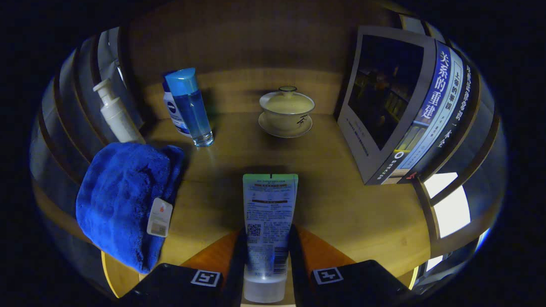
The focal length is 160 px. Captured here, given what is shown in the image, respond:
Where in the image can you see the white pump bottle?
[113,111]

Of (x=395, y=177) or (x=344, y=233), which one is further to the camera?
(x=395, y=177)

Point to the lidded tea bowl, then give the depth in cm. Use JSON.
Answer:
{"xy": [286, 110], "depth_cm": 21.1}

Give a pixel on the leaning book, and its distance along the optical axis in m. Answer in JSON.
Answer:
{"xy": [399, 104], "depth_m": 0.126}

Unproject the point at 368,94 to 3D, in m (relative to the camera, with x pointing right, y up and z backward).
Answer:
(0.130, 0.095, -0.183)

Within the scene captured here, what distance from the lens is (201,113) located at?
211mm

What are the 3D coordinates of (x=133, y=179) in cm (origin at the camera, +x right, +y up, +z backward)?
(-14.1, -2.6, -12.0)

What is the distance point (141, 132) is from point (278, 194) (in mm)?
367

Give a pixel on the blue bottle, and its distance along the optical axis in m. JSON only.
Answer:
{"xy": [190, 106], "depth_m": 0.191}

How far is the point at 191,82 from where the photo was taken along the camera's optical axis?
16.4cm

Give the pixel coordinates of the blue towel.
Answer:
(123, 199)

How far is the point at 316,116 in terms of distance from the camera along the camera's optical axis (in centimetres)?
31.3

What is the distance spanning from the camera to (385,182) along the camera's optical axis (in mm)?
192

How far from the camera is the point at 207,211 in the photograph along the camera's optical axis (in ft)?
0.549

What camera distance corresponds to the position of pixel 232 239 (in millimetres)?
109

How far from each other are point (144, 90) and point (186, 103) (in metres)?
0.195

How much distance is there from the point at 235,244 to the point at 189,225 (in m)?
0.086

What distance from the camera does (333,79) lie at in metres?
0.256

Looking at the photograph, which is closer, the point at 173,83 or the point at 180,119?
the point at 173,83

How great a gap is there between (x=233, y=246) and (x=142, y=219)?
0.332 feet

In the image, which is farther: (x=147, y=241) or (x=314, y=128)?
(x=314, y=128)

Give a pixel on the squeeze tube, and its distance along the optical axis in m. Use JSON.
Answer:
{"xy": [268, 219], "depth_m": 0.115}

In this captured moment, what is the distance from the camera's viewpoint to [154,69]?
8.48 inches
